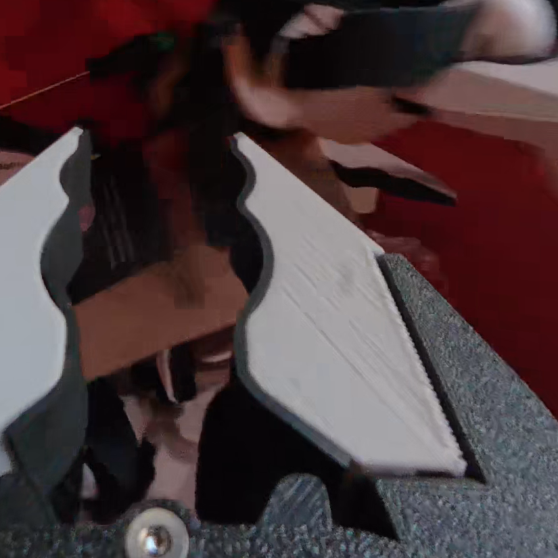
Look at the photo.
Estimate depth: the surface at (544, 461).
7.5 centimeters
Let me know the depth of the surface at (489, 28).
16.3 centimeters
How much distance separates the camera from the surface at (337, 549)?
5.8 centimeters
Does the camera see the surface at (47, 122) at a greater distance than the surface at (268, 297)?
yes
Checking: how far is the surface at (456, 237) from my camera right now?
35.5 centimeters
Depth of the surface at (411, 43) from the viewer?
15.8 centimeters
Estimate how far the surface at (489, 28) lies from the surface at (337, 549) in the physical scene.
15.4 centimeters
